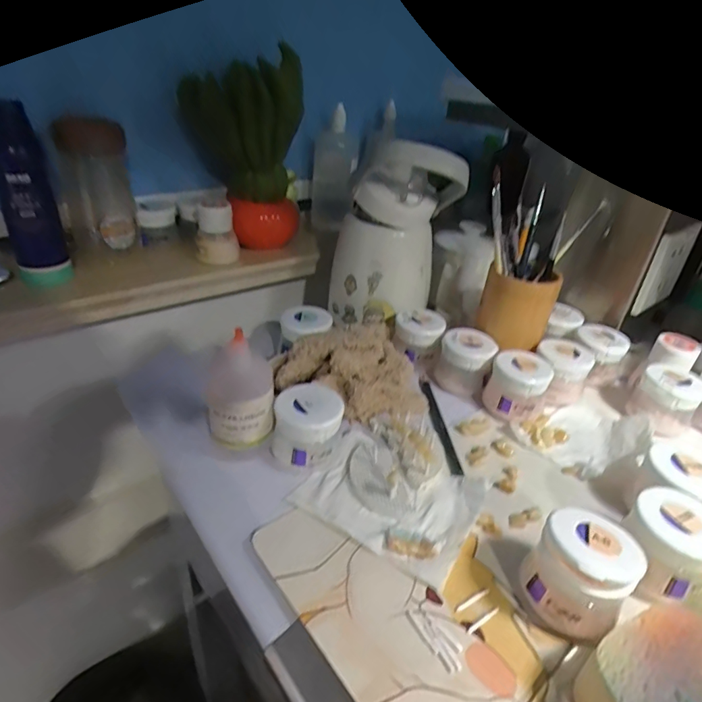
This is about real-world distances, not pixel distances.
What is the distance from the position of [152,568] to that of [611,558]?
0.71 m

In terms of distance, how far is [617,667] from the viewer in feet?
0.71

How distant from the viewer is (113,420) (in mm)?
590

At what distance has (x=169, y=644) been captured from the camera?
32.95 inches

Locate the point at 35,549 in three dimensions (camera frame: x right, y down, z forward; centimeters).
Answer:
(-39.5, 24.8, 58.8)

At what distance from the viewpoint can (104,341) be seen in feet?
1.73

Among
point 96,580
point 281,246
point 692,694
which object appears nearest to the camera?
point 692,694

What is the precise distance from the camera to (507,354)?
428mm

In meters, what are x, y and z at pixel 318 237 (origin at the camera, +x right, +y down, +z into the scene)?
(-0.050, -0.173, 0.720)

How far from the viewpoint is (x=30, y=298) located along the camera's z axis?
0.50 m

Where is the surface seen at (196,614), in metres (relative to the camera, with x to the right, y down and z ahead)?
(-0.273, 0.465, 0.829)

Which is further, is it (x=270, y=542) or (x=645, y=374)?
(x=645, y=374)

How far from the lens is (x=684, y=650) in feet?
0.75

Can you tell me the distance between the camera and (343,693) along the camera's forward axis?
0.777ft

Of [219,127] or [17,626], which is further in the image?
[17,626]

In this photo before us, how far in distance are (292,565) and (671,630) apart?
20.4 cm

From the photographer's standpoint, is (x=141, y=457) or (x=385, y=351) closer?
(x=385, y=351)

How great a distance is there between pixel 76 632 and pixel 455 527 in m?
0.70

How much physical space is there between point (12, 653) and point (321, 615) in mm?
658

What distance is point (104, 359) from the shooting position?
0.55 meters

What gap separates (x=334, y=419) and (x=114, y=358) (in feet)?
1.15

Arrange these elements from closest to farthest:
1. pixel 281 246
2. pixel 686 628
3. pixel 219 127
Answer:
pixel 686 628 < pixel 219 127 < pixel 281 246

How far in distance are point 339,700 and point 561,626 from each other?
0.417 ft
